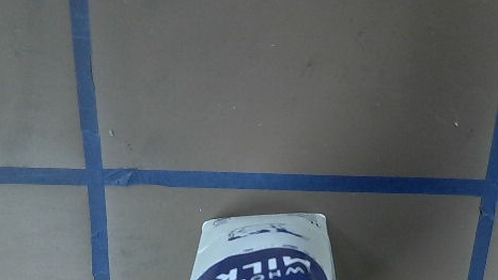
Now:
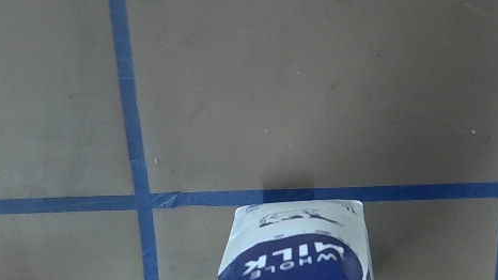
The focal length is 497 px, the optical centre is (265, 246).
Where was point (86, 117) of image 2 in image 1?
[33, 77]
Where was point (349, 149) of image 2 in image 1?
[324, 133]
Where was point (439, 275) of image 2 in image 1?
[410, 274]
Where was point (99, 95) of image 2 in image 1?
[50, 54]
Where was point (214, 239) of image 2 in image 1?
[171, 223]
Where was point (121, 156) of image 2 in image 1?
[71, 125]
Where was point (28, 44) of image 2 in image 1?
out of view
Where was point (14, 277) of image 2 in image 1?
out of view
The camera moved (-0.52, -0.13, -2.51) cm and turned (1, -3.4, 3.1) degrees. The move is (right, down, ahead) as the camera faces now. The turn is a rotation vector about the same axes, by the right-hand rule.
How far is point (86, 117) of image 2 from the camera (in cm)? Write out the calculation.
Same point in image 1: (33, 77)
Lens distortion: small
Without the rotation = (33, 77) rotated by (-1, 3.4, -3.1) degrees = (61, 102)
Disparity in x = 61 - 86 = -25 px
Pixels from centre = 61 - 265 = -204 px
Depth = (focal length * move right - pixels from centre * move ahead) / disparity = (497 * (-0.52) - (-204) * (-2.51)) / (-25) = (-258.44 - 512.04) / (-25) = -770.48 / (-25) = 30.8 cm
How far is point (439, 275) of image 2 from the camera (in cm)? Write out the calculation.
Same point in image 1: (410, 274)
Lens distortion: small
Without the rotation = (410, 274) rotated by (-1, 3.4, -3.1) degrees = (444, 274)
Disparity in x = 444 - 439 = 5 px, too small to triangulate
Depth ≈ 33.2 cm
